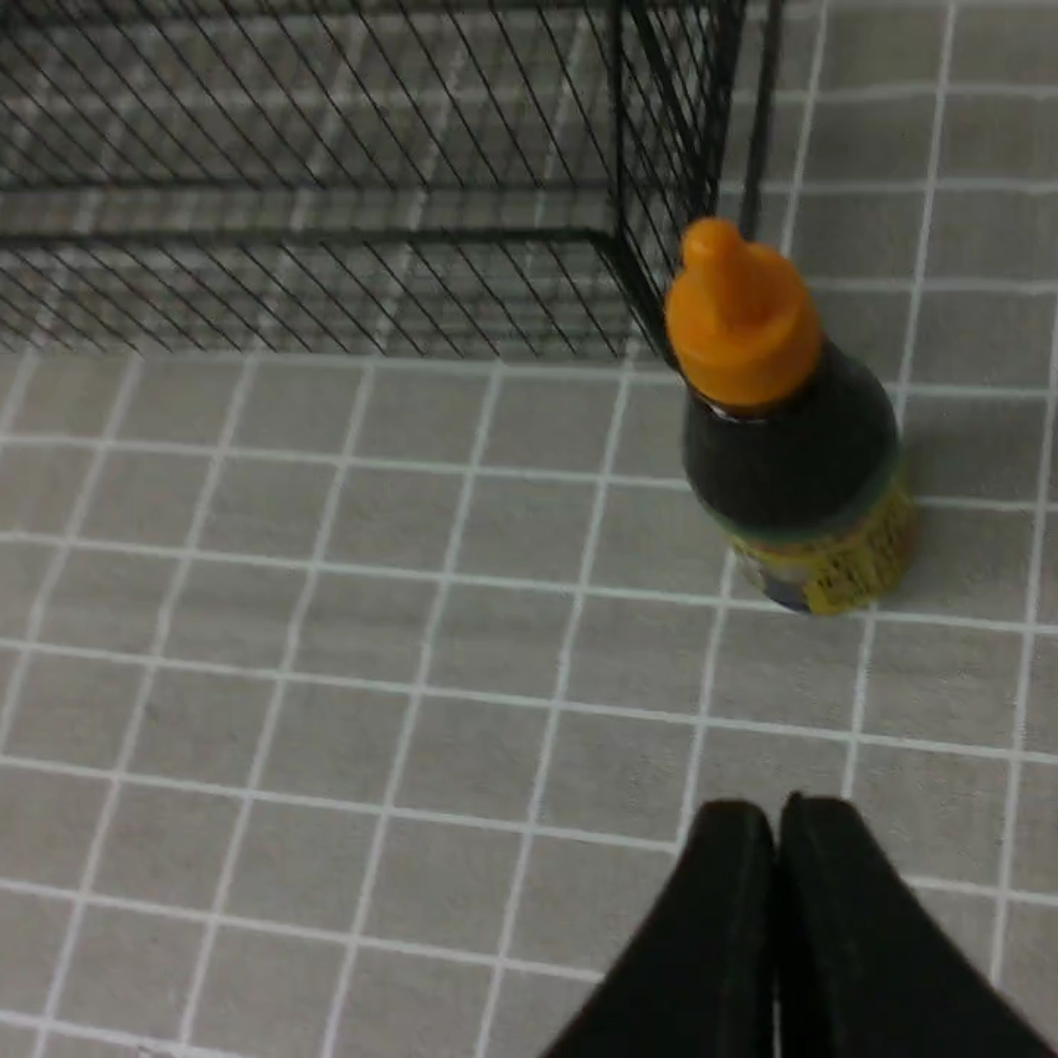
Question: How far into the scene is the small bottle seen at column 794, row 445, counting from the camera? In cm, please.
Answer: About 31.1 centimeters

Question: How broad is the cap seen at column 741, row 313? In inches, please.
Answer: About 1.2 inches

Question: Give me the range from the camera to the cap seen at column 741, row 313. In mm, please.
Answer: About 276 millimeters

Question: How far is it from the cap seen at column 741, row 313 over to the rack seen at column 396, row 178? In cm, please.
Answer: About 29.0 centimeters

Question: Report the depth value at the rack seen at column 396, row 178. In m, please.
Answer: About 0.517 meters

